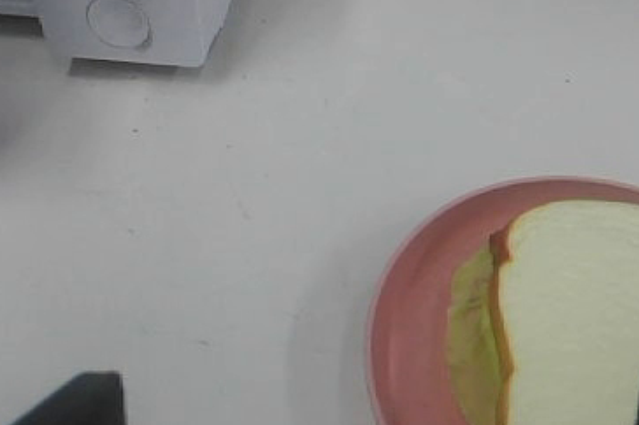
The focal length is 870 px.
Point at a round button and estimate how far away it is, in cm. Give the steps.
Position in the image: (118, 20)
Edges: (88, 22), (148, 22)
Size in the image = 148 − 88 = 60 px
Real size ≈ 3.5 cm
Distance = focal length × real size ÷ size in the image = 870 × 3.5 ÷ 60 = 50.8 cm
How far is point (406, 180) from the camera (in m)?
0.487
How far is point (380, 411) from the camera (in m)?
0.364
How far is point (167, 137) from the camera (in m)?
0.504
